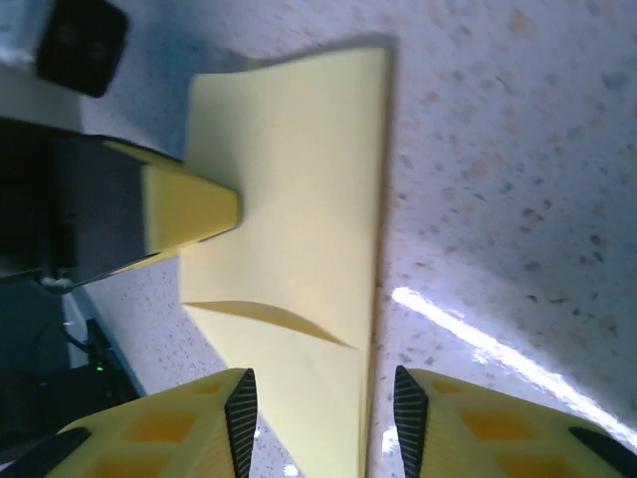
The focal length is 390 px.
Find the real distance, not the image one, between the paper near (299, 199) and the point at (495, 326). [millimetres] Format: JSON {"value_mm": 81}
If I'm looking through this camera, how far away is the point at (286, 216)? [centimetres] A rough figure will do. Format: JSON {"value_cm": 16}
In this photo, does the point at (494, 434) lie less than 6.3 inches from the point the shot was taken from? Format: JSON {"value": true}
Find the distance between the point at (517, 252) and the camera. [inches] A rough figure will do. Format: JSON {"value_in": 4}
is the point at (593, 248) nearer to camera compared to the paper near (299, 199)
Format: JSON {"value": true}
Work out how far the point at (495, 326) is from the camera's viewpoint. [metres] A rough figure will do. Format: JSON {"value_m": 0.11}
